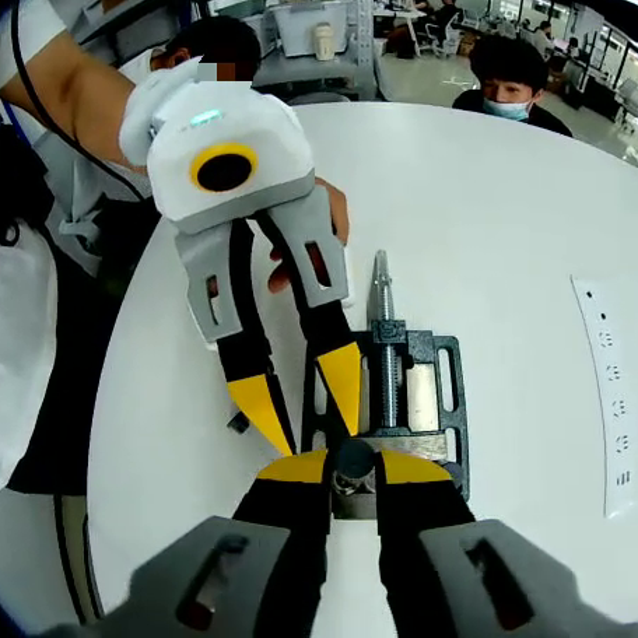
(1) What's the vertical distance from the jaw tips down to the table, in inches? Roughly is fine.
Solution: 4 in
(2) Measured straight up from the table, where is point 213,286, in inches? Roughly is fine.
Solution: 5 in
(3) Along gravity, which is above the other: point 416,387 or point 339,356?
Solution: point 339,356
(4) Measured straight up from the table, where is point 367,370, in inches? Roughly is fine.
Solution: 1 in
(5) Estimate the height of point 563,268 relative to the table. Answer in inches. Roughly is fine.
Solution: 0 in
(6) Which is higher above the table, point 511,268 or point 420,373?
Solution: point 420,373
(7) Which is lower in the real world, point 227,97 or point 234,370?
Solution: point 234,370
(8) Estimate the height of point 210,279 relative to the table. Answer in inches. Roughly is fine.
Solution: 5 in
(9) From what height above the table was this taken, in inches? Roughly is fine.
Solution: 10 in
